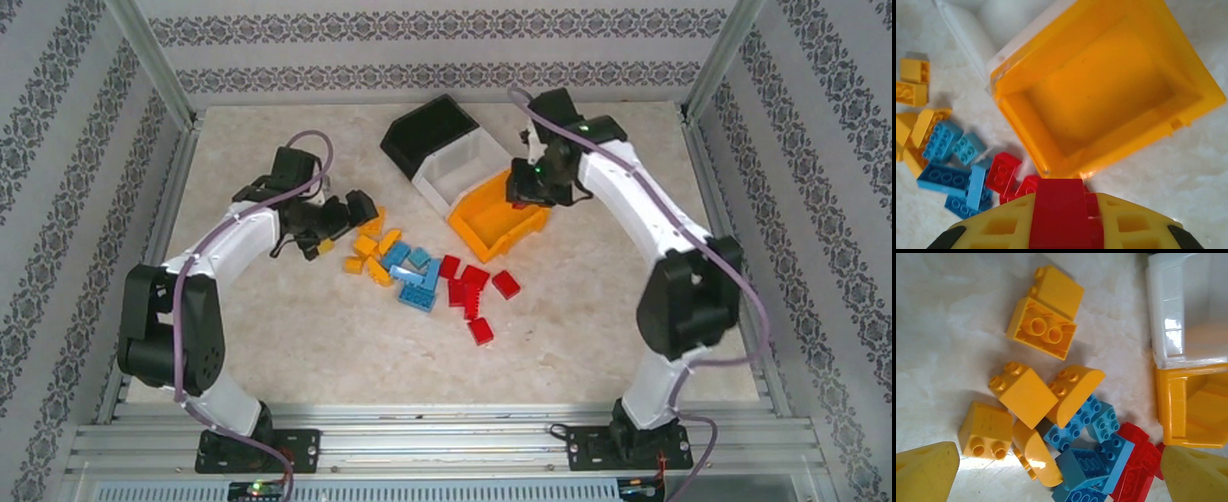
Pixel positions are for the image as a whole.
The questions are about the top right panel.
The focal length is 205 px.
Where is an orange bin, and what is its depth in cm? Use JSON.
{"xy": [1103, 88], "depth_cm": 22.9}
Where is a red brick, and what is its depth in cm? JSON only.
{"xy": [1060, 205], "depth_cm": 7.5}
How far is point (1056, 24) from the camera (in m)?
0.164
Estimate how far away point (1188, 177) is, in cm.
22.1
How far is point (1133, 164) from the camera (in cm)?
23.5
